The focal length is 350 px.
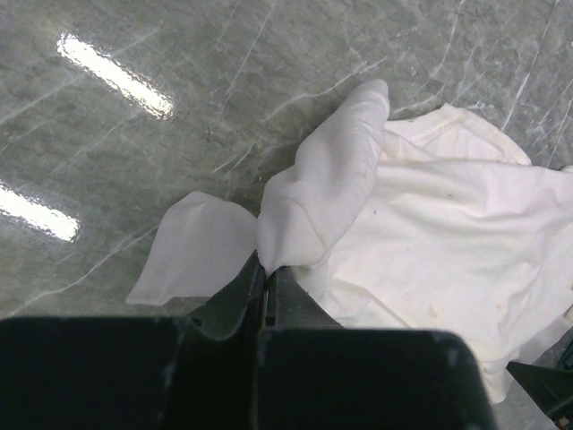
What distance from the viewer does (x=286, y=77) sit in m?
0.275

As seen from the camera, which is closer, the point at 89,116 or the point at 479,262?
the point at 89,116

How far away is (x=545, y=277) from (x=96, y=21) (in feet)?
1.829

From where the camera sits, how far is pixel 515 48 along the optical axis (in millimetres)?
376

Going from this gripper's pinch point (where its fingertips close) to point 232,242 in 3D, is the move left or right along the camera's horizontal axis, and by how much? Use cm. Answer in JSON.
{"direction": "left", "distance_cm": 3.5}

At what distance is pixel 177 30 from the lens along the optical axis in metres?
0.236

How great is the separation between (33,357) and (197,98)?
0.798ft

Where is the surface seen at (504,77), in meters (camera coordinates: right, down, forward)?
(0.239, -0.153, 0.378)

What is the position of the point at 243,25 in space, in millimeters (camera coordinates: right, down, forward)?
(-31, -139, 253)

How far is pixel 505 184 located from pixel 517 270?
116 mm

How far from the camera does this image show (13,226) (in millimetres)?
220

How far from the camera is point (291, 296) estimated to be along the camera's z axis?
3.70 inches

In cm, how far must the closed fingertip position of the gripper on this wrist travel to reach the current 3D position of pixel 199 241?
13.2

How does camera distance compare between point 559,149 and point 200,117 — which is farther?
point 559,149

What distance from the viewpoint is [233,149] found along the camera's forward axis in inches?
10.61

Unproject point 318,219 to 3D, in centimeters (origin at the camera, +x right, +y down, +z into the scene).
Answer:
(1.7, 0.1, 17.8)

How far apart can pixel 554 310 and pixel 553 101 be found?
0.934 ft

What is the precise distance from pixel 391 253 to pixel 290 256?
232mm

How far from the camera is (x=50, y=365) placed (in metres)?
0.031

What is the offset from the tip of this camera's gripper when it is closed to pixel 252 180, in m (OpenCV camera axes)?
(-0.020, -0.047, 0.132)

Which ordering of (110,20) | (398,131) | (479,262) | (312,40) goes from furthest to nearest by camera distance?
(479,262) → (398,131) → (312,40) → (110,20)

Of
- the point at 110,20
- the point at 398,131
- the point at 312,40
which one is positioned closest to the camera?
the point at 110,20

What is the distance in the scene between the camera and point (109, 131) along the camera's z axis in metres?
0.231

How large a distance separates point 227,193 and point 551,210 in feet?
1.264

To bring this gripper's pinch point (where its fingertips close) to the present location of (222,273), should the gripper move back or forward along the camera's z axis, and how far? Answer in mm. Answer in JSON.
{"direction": "forward", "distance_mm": 126}

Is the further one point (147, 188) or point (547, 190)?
point (547, 190)

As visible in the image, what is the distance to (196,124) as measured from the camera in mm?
254
